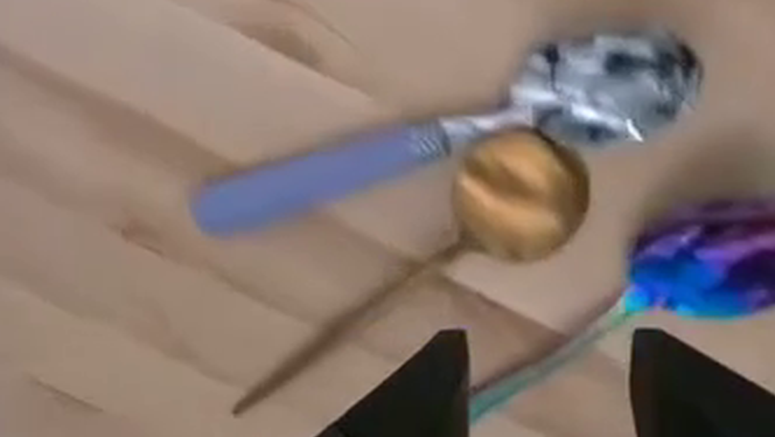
**Question:** The gripper tips — how far from the iridescent purple spoon at x=731, y=255, in centimeters?
**Answer:** 11.3 cm

**Question:** Estimate how far the gold spoon at x=519, y=178 sits to the left or right of the gripper tips. Measure in centimeters.
**Answer:** 0.2 cm left

